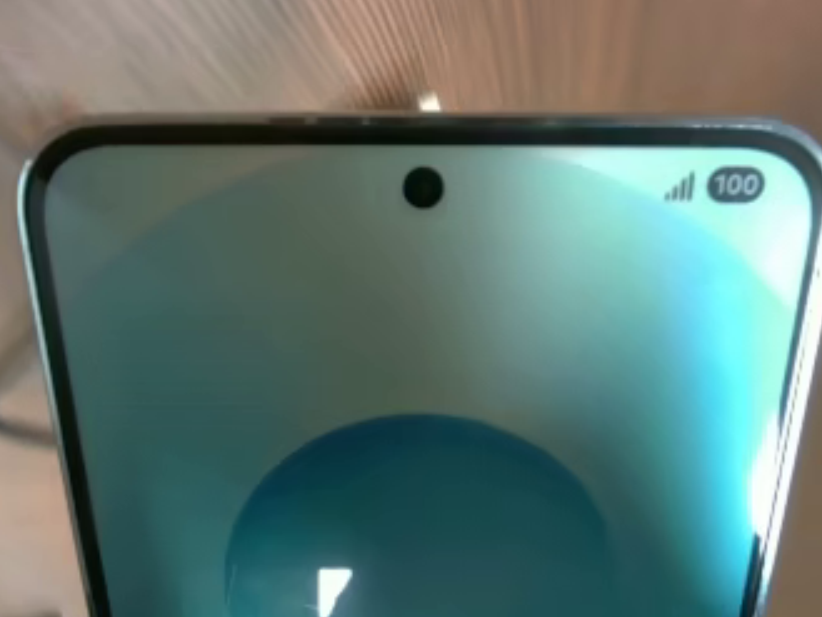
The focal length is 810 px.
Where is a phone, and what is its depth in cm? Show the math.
Pixel: (430, 335)
Edges: (71, 489), (785, 489)
Size in pixels = 785 - 71 = 714 px
Real size ≈ 7.1 cm
Distance from the camera = focal length · real size / size in pixels = 810 · 7.1 / 714 = 8.1 cm
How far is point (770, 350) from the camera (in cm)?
7.4
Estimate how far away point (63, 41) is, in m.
0.143
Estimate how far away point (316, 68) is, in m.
0.193
